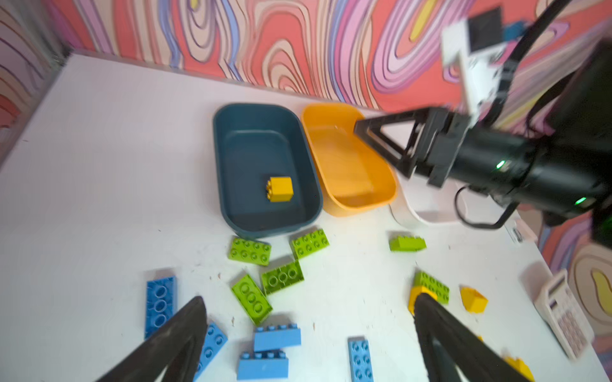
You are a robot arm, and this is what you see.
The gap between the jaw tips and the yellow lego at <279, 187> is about 30.1 cm.
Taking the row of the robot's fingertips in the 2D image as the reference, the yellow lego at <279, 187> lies above it.
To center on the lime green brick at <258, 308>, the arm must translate left.
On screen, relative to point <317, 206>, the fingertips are lower.
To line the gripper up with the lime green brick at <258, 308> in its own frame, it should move 7.1 cm left and 20.4 cm down.
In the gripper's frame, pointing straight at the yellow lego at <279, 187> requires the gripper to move down.
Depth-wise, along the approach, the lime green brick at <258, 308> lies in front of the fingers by 14.8 cm.
